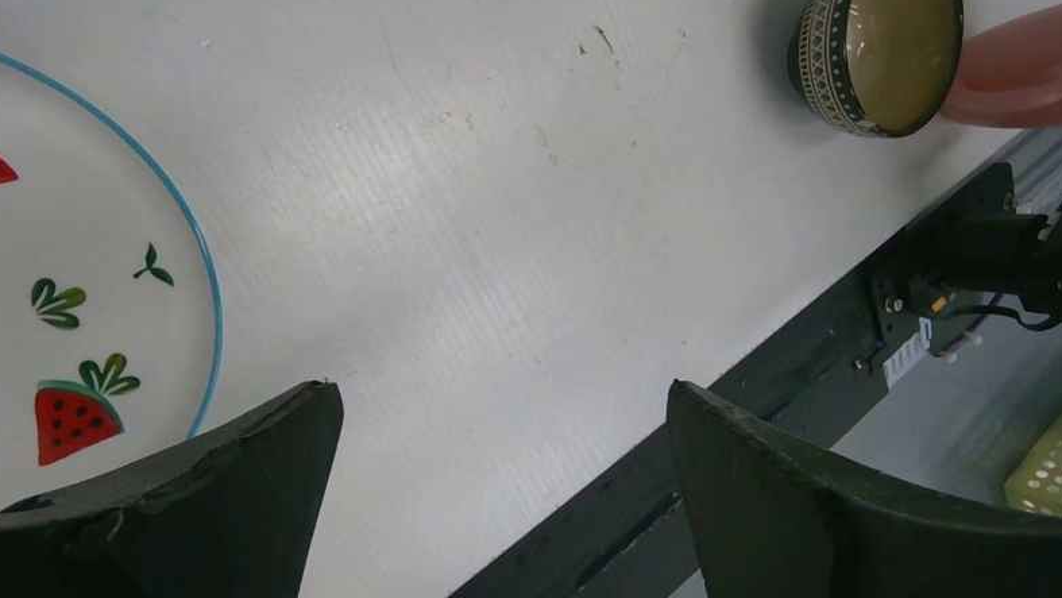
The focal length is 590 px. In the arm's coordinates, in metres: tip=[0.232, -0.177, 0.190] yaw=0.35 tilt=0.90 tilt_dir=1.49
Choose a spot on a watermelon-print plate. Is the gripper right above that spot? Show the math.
Watermelon-print plate: at (74, 296)
Going straight down, the gripper lands at: (355, 337)
Gap right in the image ≈ -0.114 m
Gap up in the image ≈ 0.023 m
Image right, in the arm's axes = (cos(yaw), sin(yaw)) = (cos(0.35), sin(0.35)) = (0.939, 0.343)
Image up, in the arm's axes = (-sin(yaw), cos(yaw)) = (-0.343, 0.939)
Move = gap right × image right + gap up × image up = -0.114 × (0.939, 0.343) + 0.023 × (-0.343, 0.939) = (-0.115, -0.018) m
Goal = tip + move = (0.232, -0.177) + (-0.115, -0.018) = (0.117, -0.195) m
Distance to move = √((-0.115)² + (-0.018)²) = 0.116 m
Lined up (within 0.02 m)? 0.116 ≥ 0.02, so no
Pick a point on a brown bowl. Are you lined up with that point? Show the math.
Brown bowl: at (877, 41)
Going straight down, the gripper lands at: (355, 337)
Gap right in the image ≈ 0.335 m
Gap up in the image ≈ 0.186 m
Image right, in the arm's axes = (cos(yaw), sin(yaw)) = (cos(0.35), sin(0.35)) = (0.939, 0.343)
Image up, in the arm's axes = (-sin(yaw), cos(yaw)) = (-0.343, 0.939)
Move = gap right × image right + gap up × image up = 0.335 × (0.939, 0.343) + 0.186 × (-0.343, 0.939) = (0.251, 0.290) m
Goal = tip + move = (0.232, -0.177) + (0.251, 0.290) = (0.483, 0.113) m
Distance to move = √(0.251² + 0.290²) = 0.384 m
Lined up (within 0.02 m)? 0.384 ≥ 0.02, so no
